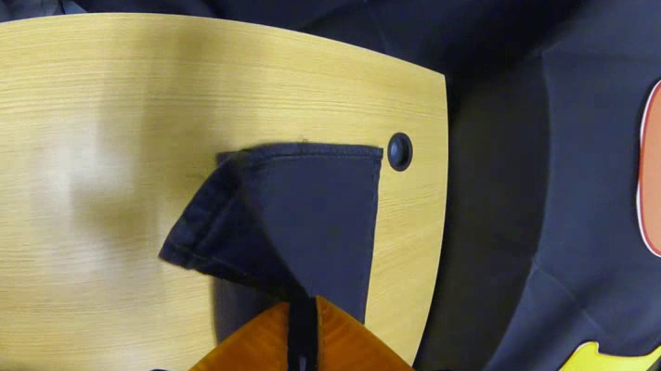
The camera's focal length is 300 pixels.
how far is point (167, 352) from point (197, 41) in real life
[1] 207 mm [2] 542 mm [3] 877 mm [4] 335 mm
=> 4
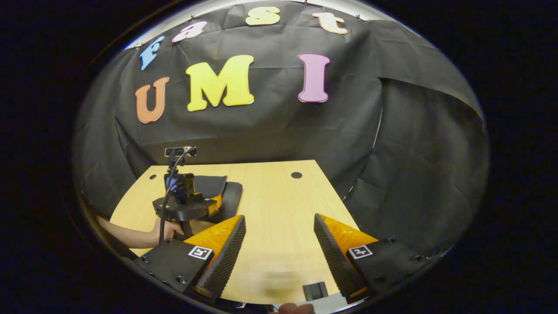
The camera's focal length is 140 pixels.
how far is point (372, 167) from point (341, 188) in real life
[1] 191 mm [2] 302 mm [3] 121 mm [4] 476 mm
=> 2
